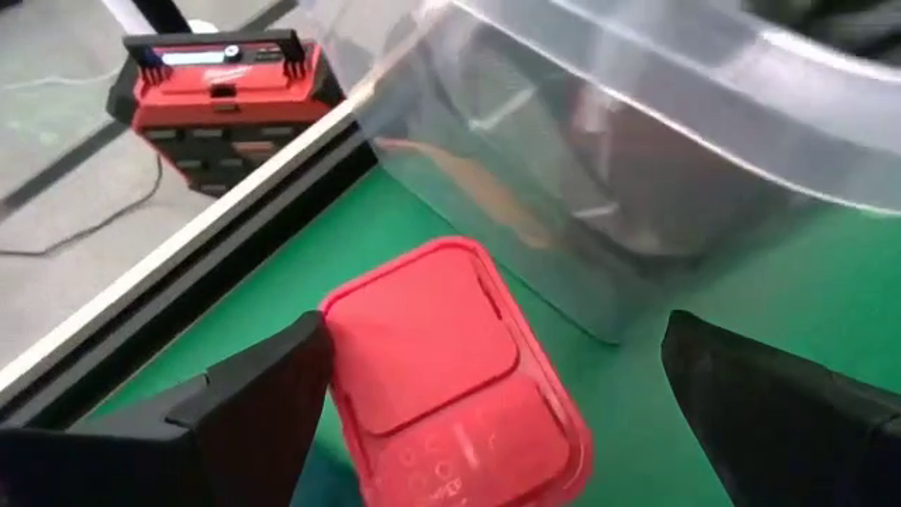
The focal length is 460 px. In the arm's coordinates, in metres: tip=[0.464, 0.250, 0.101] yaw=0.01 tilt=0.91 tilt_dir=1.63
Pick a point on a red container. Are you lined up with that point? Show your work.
Red container: pixel (458, 373)
Spot straight below the gripper: (496, 337)
Gap right in the image ≈ -0.009 m
Gap up in the image ≈ -0.009 m
Image right, in the arm's axes = (cos(yaw), sin(yaw)) = (cos(0.01), sin(0.01)) = (1.000, 0.010)
Image up, in the arm's axes = (-sin(yaw), cos(yaw)) = (-0.010, 1.000)
Move = gap right × image right + gap up × image up = -0.009 × (1.000, 0.010) + (-0.009) × (-0.010, 1.000) = (-0.009, -0.009) m
Target = tip + move = (0.464, 0.250) + (-0.009, -0.009) = (0.455, 0.241) m
Distance to move = √((-0.009)² + (-0.009)²) = 0.013 m
Lined up (within 0.02 m)? 0.013 < 0.02, so yes
